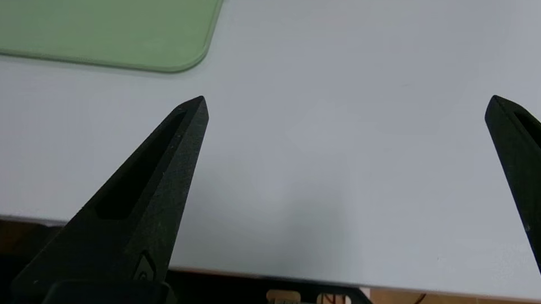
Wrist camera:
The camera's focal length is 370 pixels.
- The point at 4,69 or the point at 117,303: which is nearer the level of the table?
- The point at 4,69
